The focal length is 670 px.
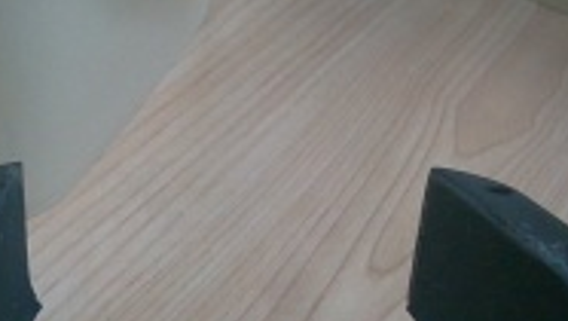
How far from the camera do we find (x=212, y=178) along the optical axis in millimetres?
188

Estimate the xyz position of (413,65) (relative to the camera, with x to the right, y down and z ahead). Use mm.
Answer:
(43, -33, 244)

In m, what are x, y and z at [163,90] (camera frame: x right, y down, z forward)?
(-0.039, -0.022, 0.209)

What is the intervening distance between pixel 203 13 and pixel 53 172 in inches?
3.75

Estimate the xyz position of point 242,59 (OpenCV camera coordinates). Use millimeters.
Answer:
(-15, -34, 228)

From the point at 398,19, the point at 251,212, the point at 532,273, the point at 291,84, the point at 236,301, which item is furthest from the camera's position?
the point at 398,19

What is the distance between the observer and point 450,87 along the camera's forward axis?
0.788 feet

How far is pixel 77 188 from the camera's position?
17.5 cm

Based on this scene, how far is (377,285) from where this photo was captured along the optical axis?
17.5 centimetres

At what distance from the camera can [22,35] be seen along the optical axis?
122 millimetres

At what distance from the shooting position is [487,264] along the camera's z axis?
0.300 ft

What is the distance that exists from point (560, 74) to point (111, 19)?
0.174 m

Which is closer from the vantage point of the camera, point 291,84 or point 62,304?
point 62,304

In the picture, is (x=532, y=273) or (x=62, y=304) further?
(x=62, y=304)

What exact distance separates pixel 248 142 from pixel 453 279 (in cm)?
10.9

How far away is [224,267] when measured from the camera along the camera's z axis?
168mm

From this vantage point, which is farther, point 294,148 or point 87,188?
point 294,148

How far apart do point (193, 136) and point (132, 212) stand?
0.035 metres

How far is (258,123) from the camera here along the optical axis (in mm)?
207

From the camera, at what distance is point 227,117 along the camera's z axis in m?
0.206

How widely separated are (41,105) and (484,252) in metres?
0.094

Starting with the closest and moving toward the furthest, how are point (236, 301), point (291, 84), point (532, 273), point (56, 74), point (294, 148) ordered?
point (532, 273) < point (56, 74) < point (236, 301) < point (294, 148) < point (291, 84)

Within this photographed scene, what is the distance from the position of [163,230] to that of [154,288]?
0.018 metres
